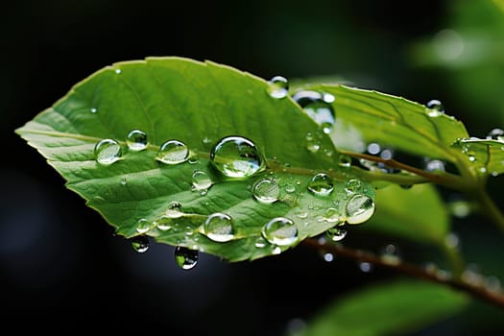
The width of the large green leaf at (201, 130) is 24 mm.
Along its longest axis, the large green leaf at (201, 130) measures 46 mm.
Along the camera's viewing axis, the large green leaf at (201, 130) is 122 mm out.
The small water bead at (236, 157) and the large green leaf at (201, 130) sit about 8 mm from each other.
